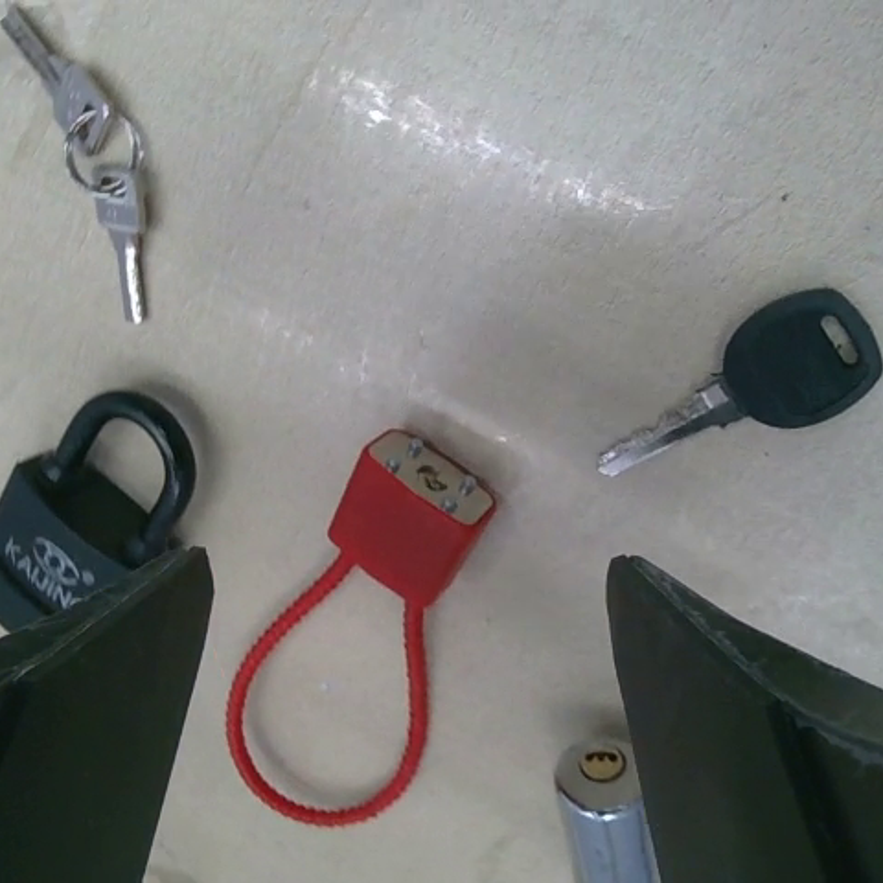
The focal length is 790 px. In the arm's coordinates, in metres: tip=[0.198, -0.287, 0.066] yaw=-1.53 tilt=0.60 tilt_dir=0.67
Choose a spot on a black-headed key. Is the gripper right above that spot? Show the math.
Black-headed key: pixel (802, 357)
Where the gripper would land: (487, 486)
Offset right in the image: about 0.065 m
Offset up in the image: about 0.036 m
Image right, in the arm's axes = (cos(yaw), sin(yaw)) = (cos(-1.53), sin(-1.53)) = (0.041, -0.999)
Image up, in the arm's axes = (-sin(yaw), cos(yaw)) = (0.999, 0.041)
Move = offset right * image right + offset up * image up = 0.065 * (0.041, -0.999) + 0.036 * (0.999, 0.041) = (0.039, -0.063) m
New position = tip + move = (0.198, -0.287) + (0.039, -0.063) = (0.237, -0.350) m
Distance to move = sqrt(0.039^2 + (-0.063)^2) = 0.074 m
Lined up (within 0.02 m)? 0.074 >= 0.02, so no
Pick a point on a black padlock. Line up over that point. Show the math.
Black padlock: pixel (72, 534)
Where the gripper would land: (487, 486)
Offset right in the image: about -0.114 m
Offset up in the image: about -0.025 m
Image right, in the arm's axes = (cos(yaw), sin(yaw)) = (cos(-1.53), sin(-1.53)) = (0.041, -0.999)
Image up, in the arm's axes = (-sin(yaw), cos(yaw)) = (0.999, 0.041)
Move = offset right * image right + offset up * image up = -0.114 * (0.041, -0.999) + (-0.025) * (0.999, 0.041) = (-0.030, 0.113) m
New position = tip + move = (0.198, -0.287) + (-0.030, 0.113) = (0.168, -0.174) m
Distance to move = sqrt((-0.030)^2 + 0.113^2) = 0.117 m
Lined up already (within 0.02 m)? 0.117 >= 0.02, so no
